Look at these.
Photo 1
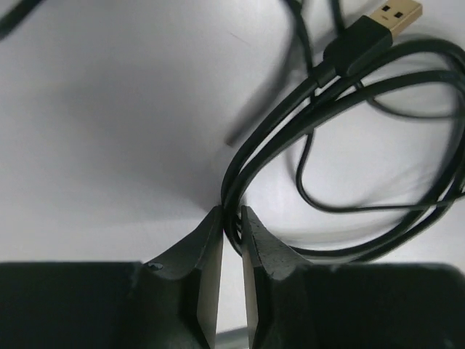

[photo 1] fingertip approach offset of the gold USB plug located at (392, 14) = 27 millimeters.
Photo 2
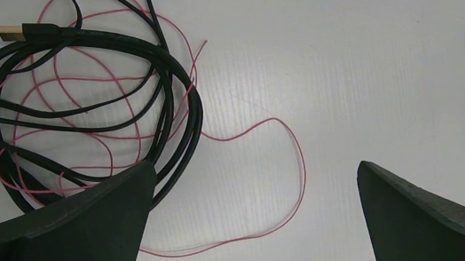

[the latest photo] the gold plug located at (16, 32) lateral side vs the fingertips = Left.
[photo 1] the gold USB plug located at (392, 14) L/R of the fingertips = Right.
